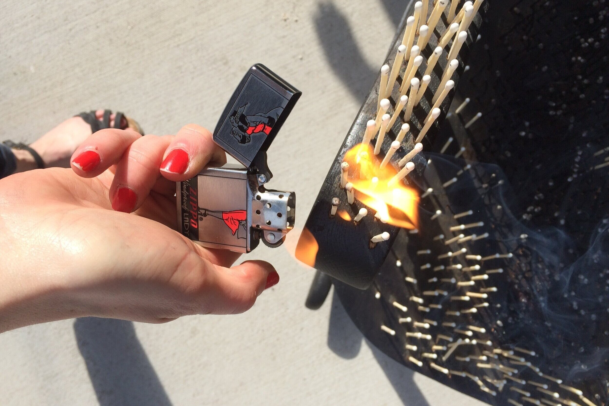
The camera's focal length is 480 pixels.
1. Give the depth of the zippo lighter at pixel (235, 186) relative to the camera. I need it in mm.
About 237 millimeters
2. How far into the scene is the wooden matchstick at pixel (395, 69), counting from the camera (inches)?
About 8.5 inches
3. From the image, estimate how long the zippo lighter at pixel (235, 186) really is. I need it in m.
About 0.089 meters
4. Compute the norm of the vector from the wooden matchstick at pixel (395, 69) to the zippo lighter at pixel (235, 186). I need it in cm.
About 9.3 centimeters
